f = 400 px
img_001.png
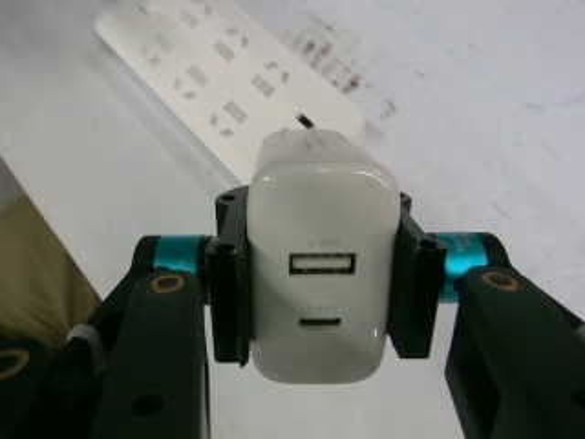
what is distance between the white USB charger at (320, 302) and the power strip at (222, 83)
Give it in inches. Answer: 8.5in
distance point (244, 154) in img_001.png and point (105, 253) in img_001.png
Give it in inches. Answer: 5.2in
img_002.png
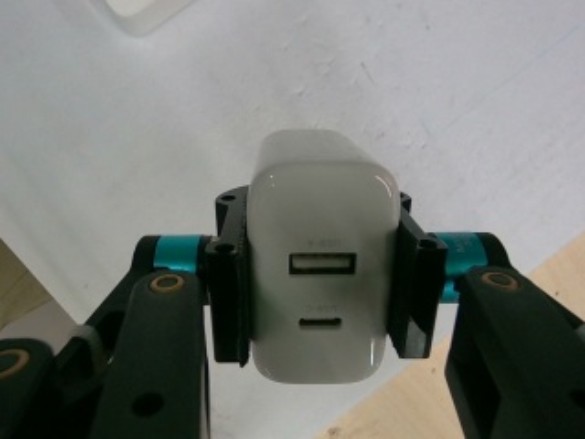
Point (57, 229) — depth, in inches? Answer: 8.9in
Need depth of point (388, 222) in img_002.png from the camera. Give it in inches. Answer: 3.4in
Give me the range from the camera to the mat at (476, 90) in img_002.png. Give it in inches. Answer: 10.3in
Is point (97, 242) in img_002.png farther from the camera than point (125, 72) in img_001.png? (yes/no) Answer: no
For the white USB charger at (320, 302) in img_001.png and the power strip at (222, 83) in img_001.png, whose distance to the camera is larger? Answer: the power strip
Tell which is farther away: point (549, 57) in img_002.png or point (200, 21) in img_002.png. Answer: point (549, 57) in img_002.png
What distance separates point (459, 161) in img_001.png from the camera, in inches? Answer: 10.3in
